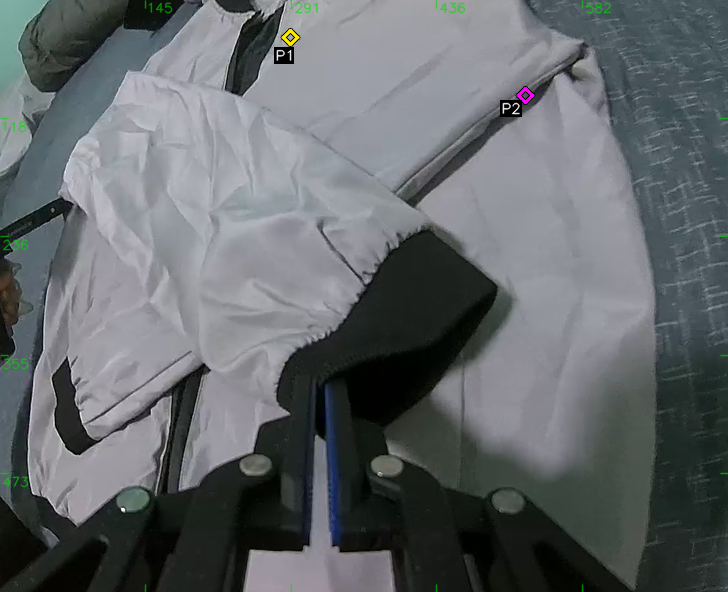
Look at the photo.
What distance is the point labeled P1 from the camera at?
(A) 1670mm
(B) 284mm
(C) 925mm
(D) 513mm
(B)
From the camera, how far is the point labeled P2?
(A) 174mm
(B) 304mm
(A)
